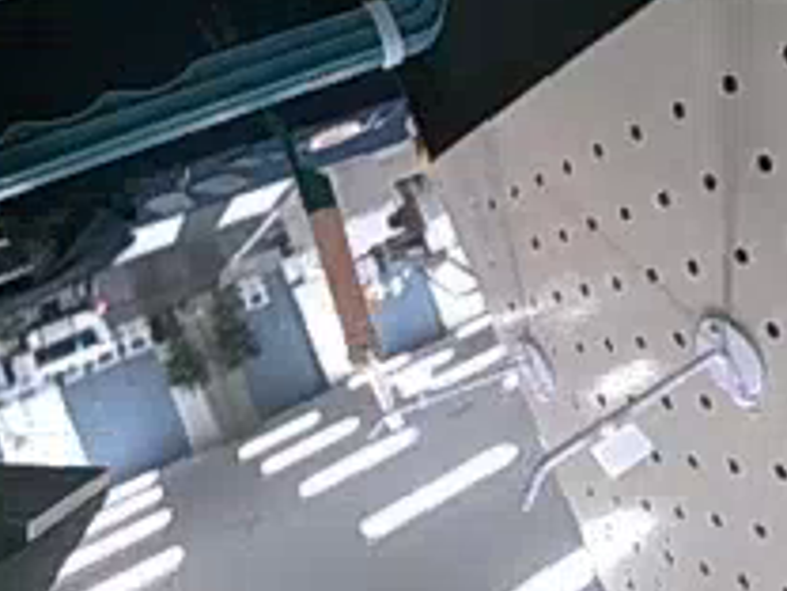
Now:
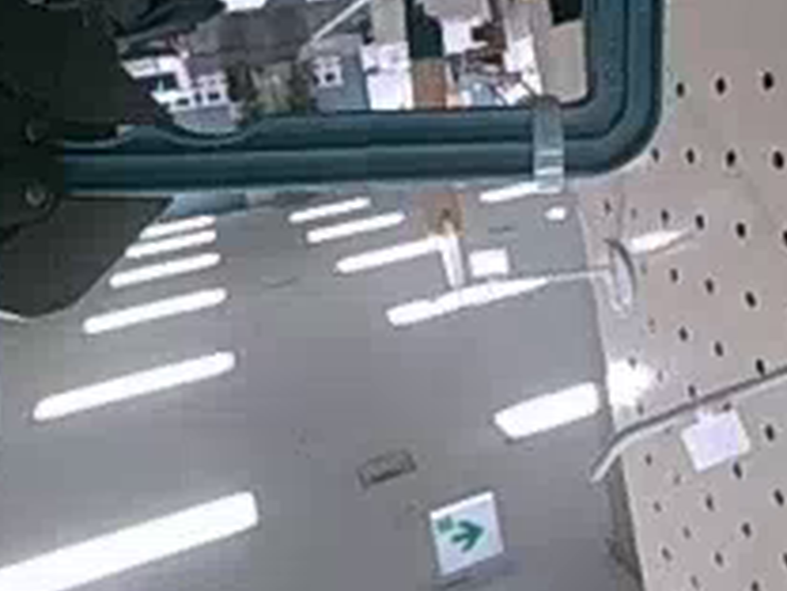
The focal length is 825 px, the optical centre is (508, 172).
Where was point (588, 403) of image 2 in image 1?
[580, 573]
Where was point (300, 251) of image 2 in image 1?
[257, 487]
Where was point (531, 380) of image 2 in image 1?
[521, 562]
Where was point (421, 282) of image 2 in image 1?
[389, 487]
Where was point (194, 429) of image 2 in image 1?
out of view
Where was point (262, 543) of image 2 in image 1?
out of view
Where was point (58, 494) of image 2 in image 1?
out of view
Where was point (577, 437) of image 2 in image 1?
out of view
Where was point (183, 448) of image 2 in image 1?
out of view
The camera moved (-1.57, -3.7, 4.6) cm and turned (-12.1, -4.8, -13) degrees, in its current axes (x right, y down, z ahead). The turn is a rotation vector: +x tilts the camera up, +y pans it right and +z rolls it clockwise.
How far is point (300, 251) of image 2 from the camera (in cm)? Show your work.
In image 1: (257, 487)
Lens distortion: small
With the camera's turn undone = (257, 487) rotated by (12.1, 4.8, 13) degrees = (300, 245)
Disparity in y = 245 - 251 = -6 px, too small to triangulate
Depth by eye: about 469.8 cm
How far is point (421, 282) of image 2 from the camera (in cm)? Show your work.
In image 1: (389, 487)
Lens distortion: small
With the camera's turn undone = (389, 487) rotated by (12.1, 4.8, 13) degrees = (418, 274)
Disparity in y = 274 - 282 = -8 px, too small to triangulate
Depth by eye: about 446.9 cm
